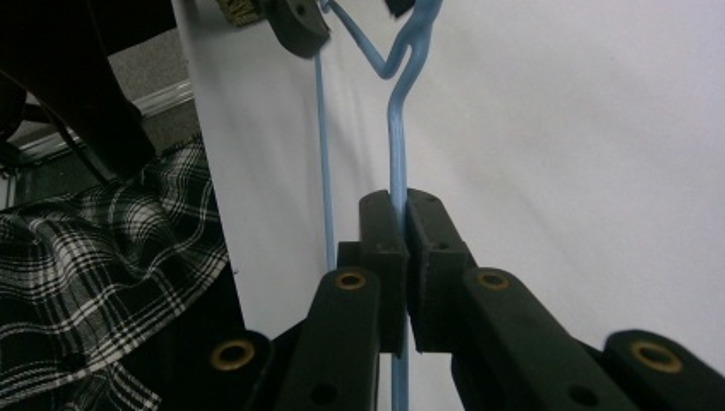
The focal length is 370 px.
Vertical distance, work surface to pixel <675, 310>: 0 inches.
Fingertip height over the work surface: 4 inches.
